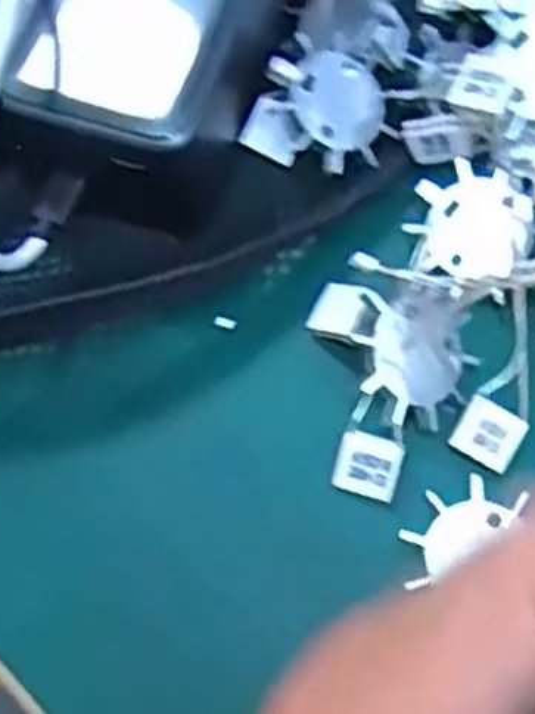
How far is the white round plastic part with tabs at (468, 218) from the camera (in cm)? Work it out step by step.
Endpoints: (403, 226), (533, 226)
Physical size ~ 3.7 cm
Apparent size = 533 - 403 = 130 px
Focal length ~ 1020 px
Distance from the camera = focal length * physical size / apparent size = 1020 * 3.7 / 130 = 29.0 cm
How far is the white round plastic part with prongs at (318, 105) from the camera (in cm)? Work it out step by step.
Endpoints: (239, 135), (398, 135)
Physical size ~ 4.7 cm
Apparent size = 398 - 239 = 159 px
Distance from the camera = focal length * physical size / apparent size = 1020 * 4.7 / 159 = 30.2 cm
